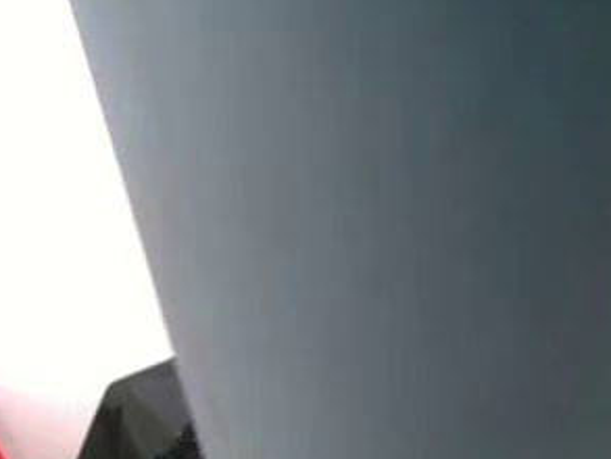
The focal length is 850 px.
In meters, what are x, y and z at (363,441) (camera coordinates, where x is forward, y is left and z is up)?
(0.052, -0.004, -0.013)

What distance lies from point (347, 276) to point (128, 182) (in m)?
0.022

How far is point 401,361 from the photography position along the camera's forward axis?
49 millimetres

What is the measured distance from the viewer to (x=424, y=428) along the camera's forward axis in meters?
0.050

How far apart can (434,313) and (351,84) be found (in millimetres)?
13

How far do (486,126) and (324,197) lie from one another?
1.0 cm

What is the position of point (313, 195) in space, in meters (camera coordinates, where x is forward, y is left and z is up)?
(0.047, -0.001, 0.002)

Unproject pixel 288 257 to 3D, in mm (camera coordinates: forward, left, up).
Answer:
(50, 1, -2)

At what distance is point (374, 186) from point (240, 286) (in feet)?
0.042

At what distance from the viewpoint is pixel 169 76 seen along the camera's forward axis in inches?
2.03

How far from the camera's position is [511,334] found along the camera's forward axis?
1.80 inches

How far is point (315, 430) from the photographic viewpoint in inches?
2.13

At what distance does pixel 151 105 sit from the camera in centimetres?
5.5

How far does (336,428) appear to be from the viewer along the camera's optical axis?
5.3 centimetres

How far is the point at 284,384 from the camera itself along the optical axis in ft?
0.177

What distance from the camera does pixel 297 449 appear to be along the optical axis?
0.183 feet
